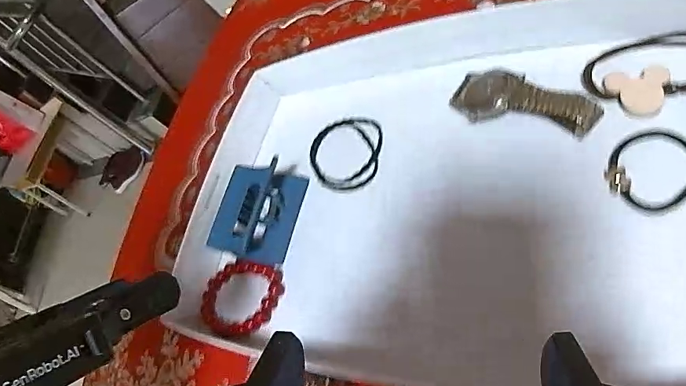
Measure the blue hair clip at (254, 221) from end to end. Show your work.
Actual size ≈ 6.6 cm
Opposite edges: (241, 260), (276, 162)
Size in the image = √((276 - 241)² + (260 - 162)²) = 104 px
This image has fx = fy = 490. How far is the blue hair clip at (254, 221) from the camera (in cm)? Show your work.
Depth = focal length × actual size / size in the image = 490 × 6.6 / 104 = 31.1 cm
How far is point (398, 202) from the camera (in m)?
0.275
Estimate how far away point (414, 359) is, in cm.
22.7
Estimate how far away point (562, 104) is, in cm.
23.7
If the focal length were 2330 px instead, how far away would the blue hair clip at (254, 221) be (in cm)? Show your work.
Depth = focal length × actual size / size in the image = 2330 × 6.6 / 104 = 147.9 cm
